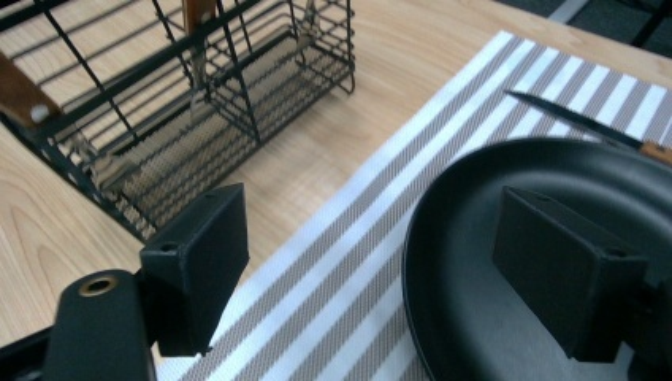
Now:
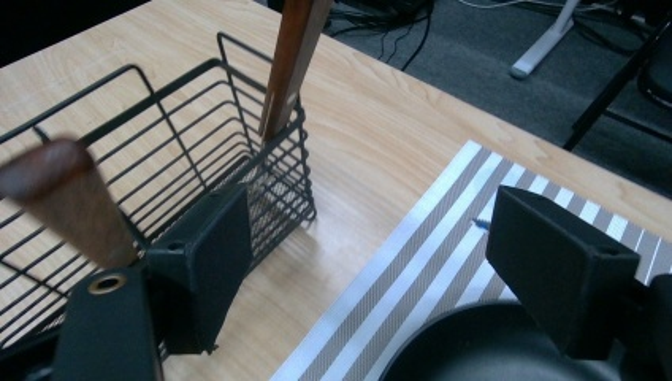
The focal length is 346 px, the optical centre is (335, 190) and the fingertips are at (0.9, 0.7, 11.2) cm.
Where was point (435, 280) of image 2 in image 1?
[471, 137]
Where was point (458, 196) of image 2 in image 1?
[492, 73]
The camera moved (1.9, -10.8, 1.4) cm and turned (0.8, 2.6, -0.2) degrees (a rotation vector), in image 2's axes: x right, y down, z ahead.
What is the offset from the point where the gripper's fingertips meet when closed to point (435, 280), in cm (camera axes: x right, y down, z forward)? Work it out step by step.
Match in image 1: (471, 137)
Lens distortion: small
Without the rotation = (471, 137) rotated by (-0.8, -2.6, 0.2) degrees = (453, 143)
Shift in y = 143 - 280 = -137 px
Pixels from centre = 143 - 190 = -47 px
Depth = (focal length · move down - pixels from centre · move ahead) / shift = (346 · (-10.8) - (-47) · 1.4) / (-137) = (-3736.8 - (-65.8)) / (-137) = -3671 / (-137) = 26.8 cm
Right of the camera = (x - centre x) · depth / focal length = (435 - 335) · 26.8 / 346 = 7.7 cm
Down from the camera = (y - centre y) · depth / focal length = (280 - 190) · 26.8 / 346 = 7.0 cm
Offset = (right, down, depth) - fingertips = (7.7, 7.0, 26.8) - (0.9, 0.7, 11.2) = (6.8, 6.3, 15.6) cm
Would the fingertips close on that exact spot? no
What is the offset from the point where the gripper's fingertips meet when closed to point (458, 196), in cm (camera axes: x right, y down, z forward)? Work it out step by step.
Match in image 1: (492, 73)
Lens distortion: small
Without the rotation = (492, 73) rotated by (-0.8, -2.6, 0.2) degrees = (473, 81)
Shift in y = 81 - 196 = -115 px
Pixels from centre = 81 - 190 = -109 px
Depth = (focal length · move down - pixels from centre · move ahead) / shift = (346 · (-10.8) - (-109) · 1.4) / (-115) = (-3736.8 - (-152.6)) / (-115) = -3584.2 / (-115) = 31.2 cm
Right of the camera = (x - centre x) · depth / focal length = (458 - 335) · 31.2 / 346 = 11.1 cm
Down from the camera = (y - centre y) · depth / focal length = (196 - 190) · 31.2 / 346 = 0.5 cm
Offset = (right, down, depth) - fingertips = (11.1, 0.5, 31.2) - (0.9, 0.7, 11.2) = (10.2, -0.2, 20.0) cm
Would the fingertips close on that exact spot? no
